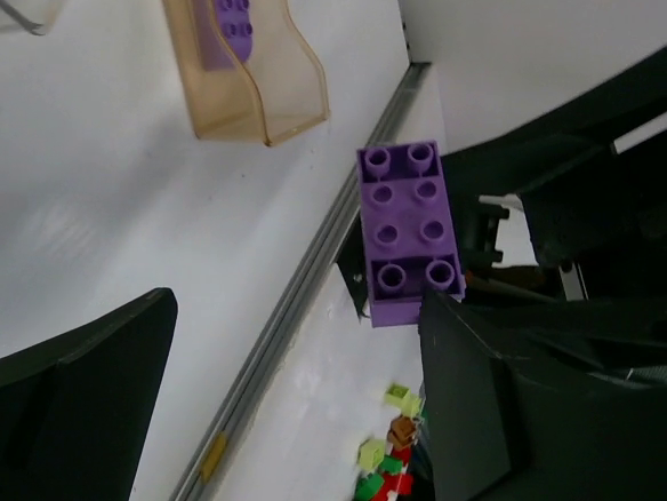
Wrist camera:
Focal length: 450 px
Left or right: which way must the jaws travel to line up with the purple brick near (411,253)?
right
